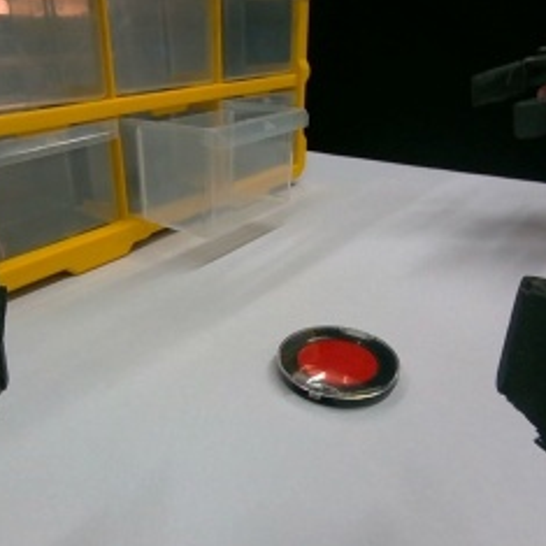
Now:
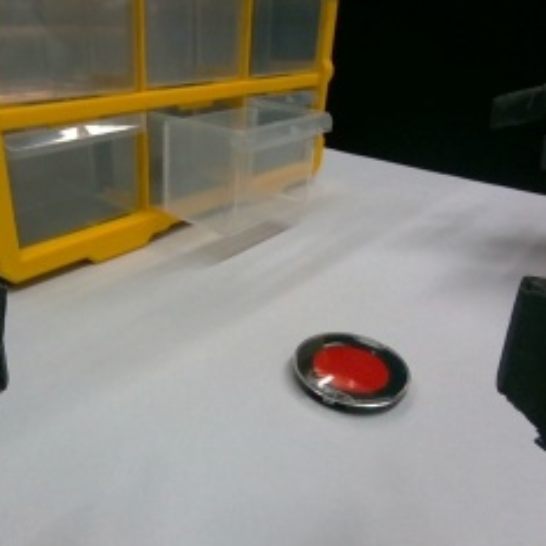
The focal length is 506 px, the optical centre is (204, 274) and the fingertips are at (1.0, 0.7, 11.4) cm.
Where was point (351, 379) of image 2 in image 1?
[338, 372]
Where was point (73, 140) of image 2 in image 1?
[42, 149]
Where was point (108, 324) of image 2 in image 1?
[87, 333]
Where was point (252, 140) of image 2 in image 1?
[225, 137]
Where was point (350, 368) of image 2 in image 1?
[336, 361]
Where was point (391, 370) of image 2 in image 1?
[380, 360]
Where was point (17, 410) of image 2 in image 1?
[8, 415]
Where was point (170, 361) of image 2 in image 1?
[151, 365]
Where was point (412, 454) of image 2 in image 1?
[404, 445]
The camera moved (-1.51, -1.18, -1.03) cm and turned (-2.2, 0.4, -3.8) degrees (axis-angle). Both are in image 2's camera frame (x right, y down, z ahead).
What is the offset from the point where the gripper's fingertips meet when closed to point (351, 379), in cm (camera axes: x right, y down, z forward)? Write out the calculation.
Match in image 1: (338, 372)
Lens distortion: small
Without the rotation = (338, 372) rotated by (2.2, -0.4, 3.8) degrees = (327, 360)
Shift in x = 327 - 351 = -24 px
Pixels from centre = 327 - 204 = 123 px
Depth = (focal length * move right - pixels from centre * move ahead) / shift = (506 * (-1.51) - 123 * (-1.03)) / (-24) = (-764.06 - (-126.69)) / (-24) = -637.37 / (-24) = 26.6 cm
Right of the camera = (x - centre x) * depth / focal length = (351 - 204) * 26.6 / 506 = 7.7 cm
Down from the camera = (y - centre y) * depth / focal length = (379 - 274) * 26.6 / 506 = 5.5 cm
Offset = (right, down, depth) - fingertips = (7.7, 5.5, 26.6) - (1.0, 0.7, 11.4) = (6.7, 4.8, 15.2) cm
Would closing now pinch that exact spot? no
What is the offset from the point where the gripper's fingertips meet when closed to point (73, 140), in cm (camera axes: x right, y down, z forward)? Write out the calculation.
Match in image 1: (42, 149)
Lens distortion: small
Without the rotation = (42, 149) rotated by (2.2, -0.4, 3.8) degrees = (46, 117)
Shift in x = 46 - 73 = -27 px
Pixels from centre = 46 - 204 = -158 px
Depth = (focal length * move right - pixels from centre * move ahead) / shift = (506 * (-1.51) - (-158) * (-1.03)) / (-27) = (-764.06 - 162.74) / (-27) = -926.8 / (-27) = 34.3 cm
Right of the camera = (x - centre x) * depth / focal length = (73 - 204) * 34.3 / 506 = -8.9 cm
Down from the camera = (y - centre y) * depth / focal length = (140 - 274) * 34.3 / 506 = -9.1 cm
Offset = (right, down, depth) - fingertips = (-8.9, -9.1, 34.3) - (1.0, 0.7, 11.4) = (-9.9, -9.8, 22.9) cm
Would closing now pinch that exact spot? no
